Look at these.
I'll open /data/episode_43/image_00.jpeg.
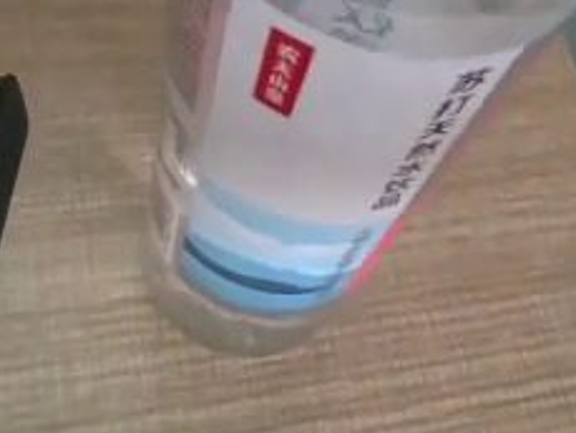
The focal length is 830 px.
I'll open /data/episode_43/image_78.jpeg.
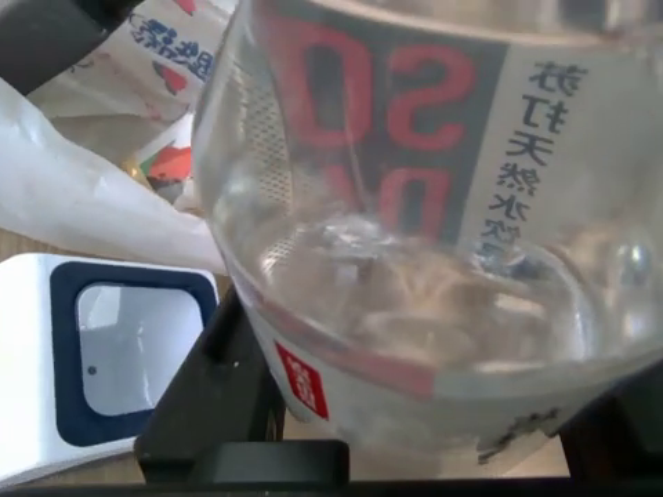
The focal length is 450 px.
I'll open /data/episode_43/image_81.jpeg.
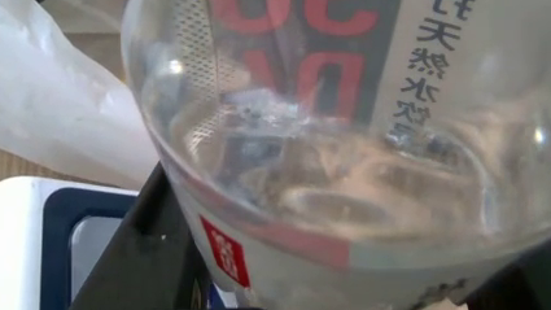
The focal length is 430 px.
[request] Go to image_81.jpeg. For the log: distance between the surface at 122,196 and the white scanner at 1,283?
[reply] 2.1in
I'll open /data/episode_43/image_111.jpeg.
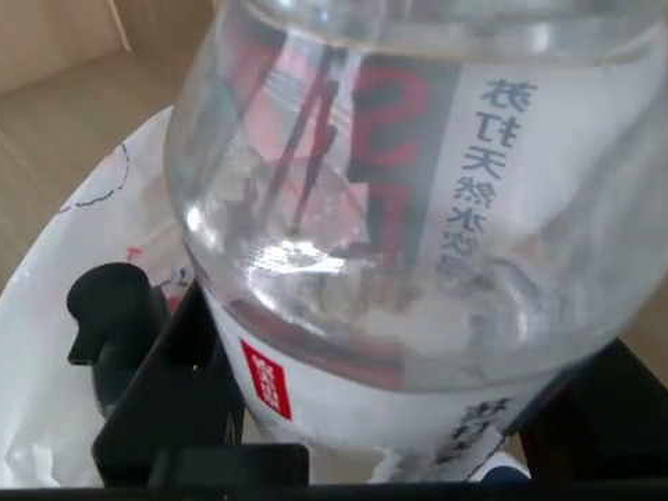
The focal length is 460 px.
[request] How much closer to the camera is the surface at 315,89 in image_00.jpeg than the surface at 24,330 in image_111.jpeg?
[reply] 4.3in
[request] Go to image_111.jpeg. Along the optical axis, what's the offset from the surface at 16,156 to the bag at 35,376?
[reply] -9.9in
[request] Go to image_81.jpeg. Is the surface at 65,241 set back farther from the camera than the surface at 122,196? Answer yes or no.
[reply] no
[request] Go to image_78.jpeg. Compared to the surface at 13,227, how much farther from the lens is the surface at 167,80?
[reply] 5.2in
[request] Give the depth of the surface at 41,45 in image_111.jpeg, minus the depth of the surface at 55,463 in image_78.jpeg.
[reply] 14.3in
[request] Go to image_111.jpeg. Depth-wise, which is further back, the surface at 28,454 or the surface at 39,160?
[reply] the surface at 39,160
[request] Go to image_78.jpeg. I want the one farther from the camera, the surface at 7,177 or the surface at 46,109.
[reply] the surface at 46,109
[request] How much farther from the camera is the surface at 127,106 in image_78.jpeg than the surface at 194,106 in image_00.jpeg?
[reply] 9.4in
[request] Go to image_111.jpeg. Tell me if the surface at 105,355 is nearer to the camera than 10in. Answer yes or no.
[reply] yes
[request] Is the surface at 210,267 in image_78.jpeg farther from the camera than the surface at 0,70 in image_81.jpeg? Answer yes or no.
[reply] yes
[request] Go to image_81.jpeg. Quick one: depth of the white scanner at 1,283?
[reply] 5.5in
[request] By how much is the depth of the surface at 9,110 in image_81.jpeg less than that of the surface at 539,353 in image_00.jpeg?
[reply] 2.2in
